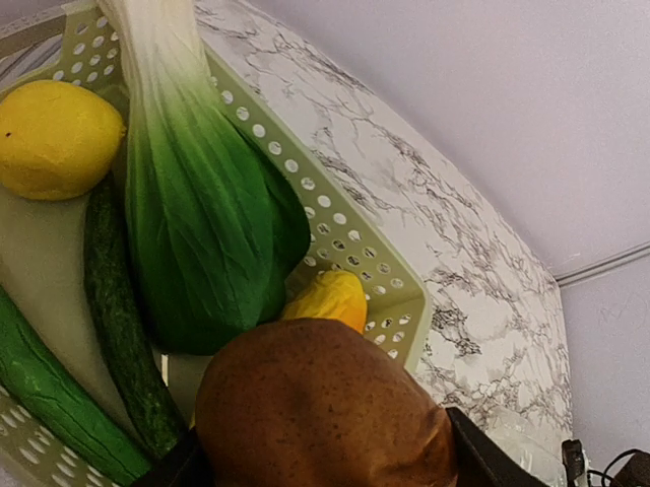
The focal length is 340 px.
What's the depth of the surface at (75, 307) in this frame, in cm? 15.4cm
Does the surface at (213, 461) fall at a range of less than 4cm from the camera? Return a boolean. False
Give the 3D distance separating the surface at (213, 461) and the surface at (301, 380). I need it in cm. 3.0cm
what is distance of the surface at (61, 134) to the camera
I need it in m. 0.123m
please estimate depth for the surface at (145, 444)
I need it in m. 0.144m
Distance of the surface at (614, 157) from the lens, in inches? 19.5in
